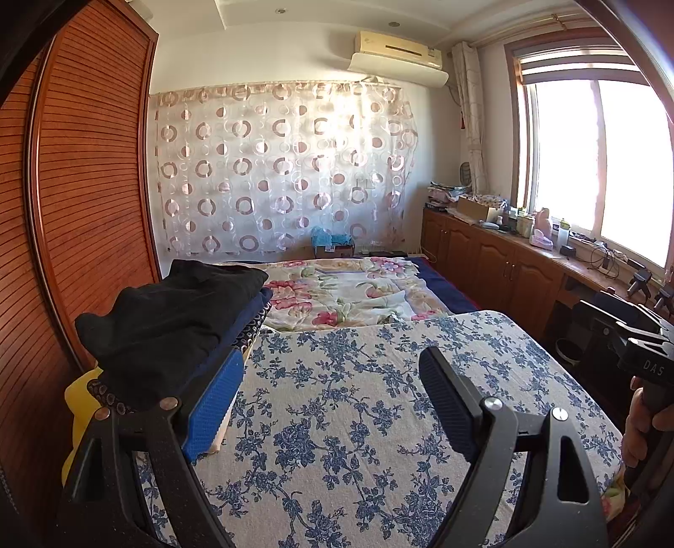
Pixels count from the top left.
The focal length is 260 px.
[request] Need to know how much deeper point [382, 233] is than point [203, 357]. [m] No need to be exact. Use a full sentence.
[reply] The depth of point [382, 233] minus the depth of point [203, 357] comes out to 1.92m.
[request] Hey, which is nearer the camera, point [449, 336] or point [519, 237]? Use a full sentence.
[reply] Of point [519, 237] and point [449, 336], the one nearer the lens is point [449, 336].
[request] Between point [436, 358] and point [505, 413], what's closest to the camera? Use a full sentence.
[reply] Out of point [436, 358] and point [505, 413], closest to the camera is point [505, 413].
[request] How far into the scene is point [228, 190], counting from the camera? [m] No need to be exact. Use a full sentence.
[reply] The distance from the camera to point [228, 190] is 1.77m.
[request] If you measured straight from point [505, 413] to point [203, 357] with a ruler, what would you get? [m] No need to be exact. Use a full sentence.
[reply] Going straight from point [505, 413] to point [203, 357] covers 0.25m.
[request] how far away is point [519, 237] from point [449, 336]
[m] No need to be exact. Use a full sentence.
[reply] As the crow flies, point [449, 336] to point [519, 237] is 1.43m.
